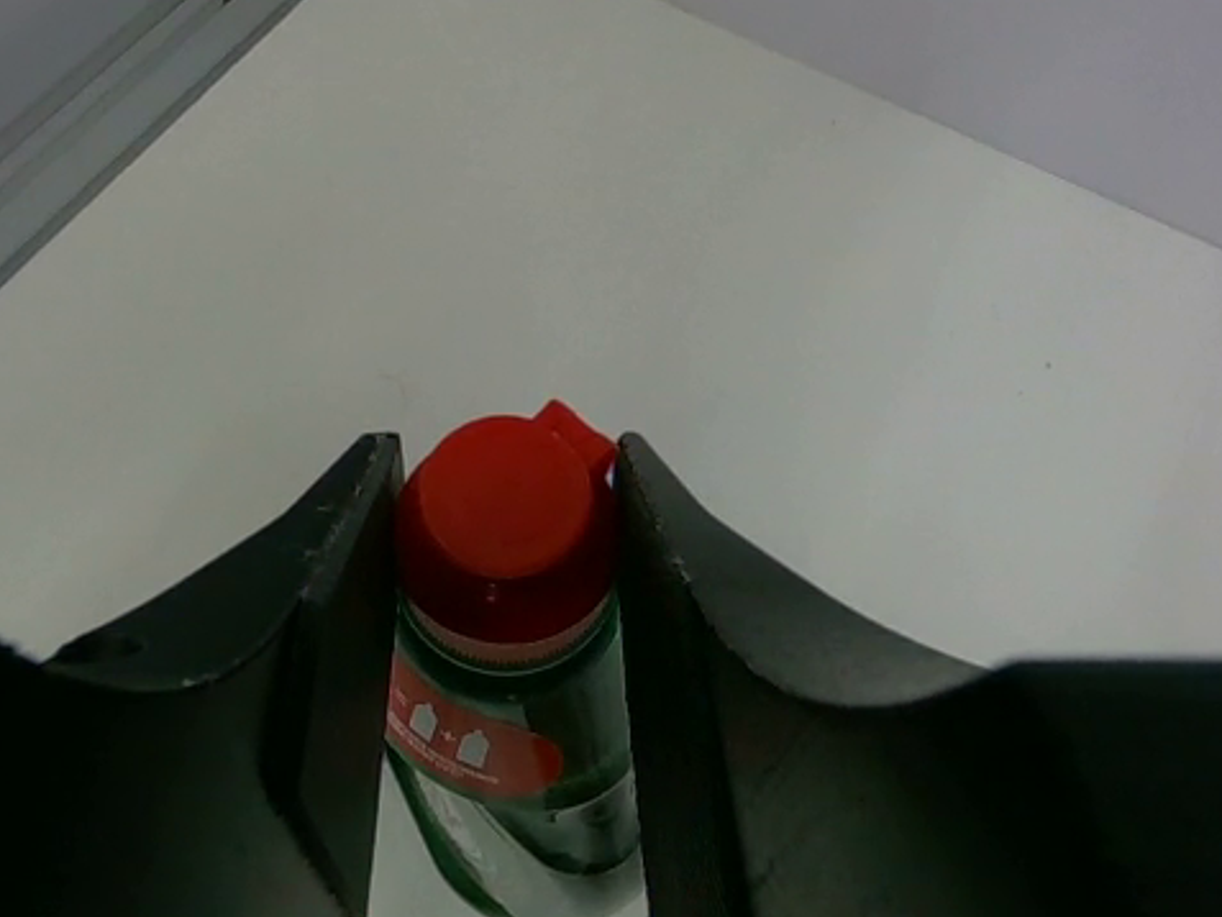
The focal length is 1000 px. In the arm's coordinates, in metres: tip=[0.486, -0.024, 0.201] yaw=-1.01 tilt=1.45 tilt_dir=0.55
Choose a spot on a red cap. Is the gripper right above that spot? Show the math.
Red cap: pixel (508, 508)
Spot straight below the gripper: (501, 460)
Offset right in the picture ~ -0.001 m
Offset up in the picture ~ -0.016 m
Picture right, in the arm's axes = (cos(yaw), sin(yaw)) = (cos(-1.01), sin(-1.01)) = (0.532, -0.847)
Picture up, in the arm's axes = (-sin(yaw), cos(yaw)) = (0.847, 0.532)
Move = offset right * picture right + offset up * picture up = -0.001 * (0.532, -0.847) + (-0.016) * (0.847, 0.532) = (-0.014, -0.008) m
New position = tip + move = (0.486, -0.024) + (-0.014, -0.008) = (0.472, -0.032) m
Distance to move = sqrt((-0.014)**2 + (-0.008)**2) = 0.016 m
Lined up (within 0.02 m)? 0.016 < 0.02, so yes
